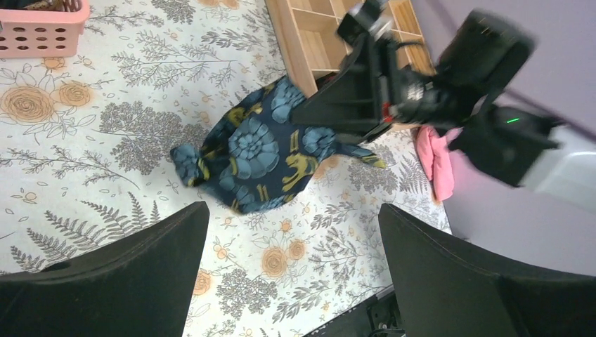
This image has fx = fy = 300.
(1) Side offset from my fingertips to the pink basket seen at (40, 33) (centimeters)? Roughly is fine. Spell it out.
Solution: twenty-four centimetres left
(2) How far does the TCP still need to travel forward to reach the level of the pink basket (centimeters)? Roughly is fine. Spell it out.
Solution: nineteen centimetres
(3) Tell me the sideways offset of the fabric seen at (253, 165) relative to the end effector. [centimeters] Roughly is fine. Spell it out.
Solution: four centimetres left
(4) how far is the fabric seen at (253, 165) in front of gripper along the direction its pointing
[centimeters] Roughly is fine. Spell it out.
Solution: ten centimetres
